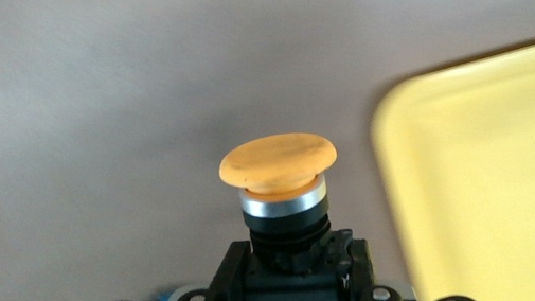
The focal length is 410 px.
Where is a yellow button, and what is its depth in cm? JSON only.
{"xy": [277, 163], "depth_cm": 13.6}
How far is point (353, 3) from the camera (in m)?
0.26
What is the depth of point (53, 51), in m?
0.28
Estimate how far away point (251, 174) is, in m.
0.14
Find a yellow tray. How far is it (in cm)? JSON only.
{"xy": [519, 157], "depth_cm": 28.6}
